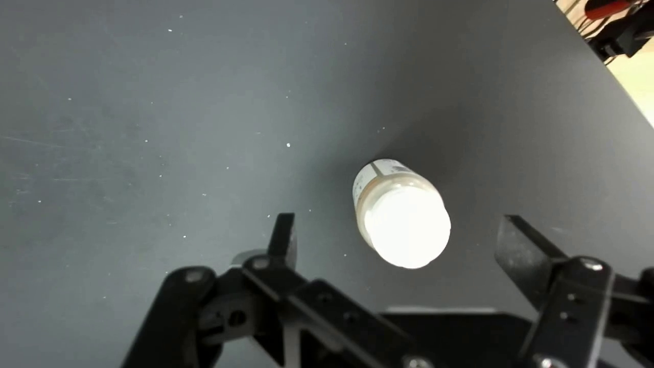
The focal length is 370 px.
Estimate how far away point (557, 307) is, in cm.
8.8
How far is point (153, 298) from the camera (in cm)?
32.6
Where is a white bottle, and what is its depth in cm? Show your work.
Pixel: (402, 217)
Endpoints: (368, 244), (429, 182)
Span in pixels = √((429 - 368)² + (244 - 182)²) = 87 px
Physical span ≈ 4.8 cm
Distance from the camera = focal length · physical span / span in pixels = 370 · 4.8 / 87 = 20.4 cm
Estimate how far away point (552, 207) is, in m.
0.301
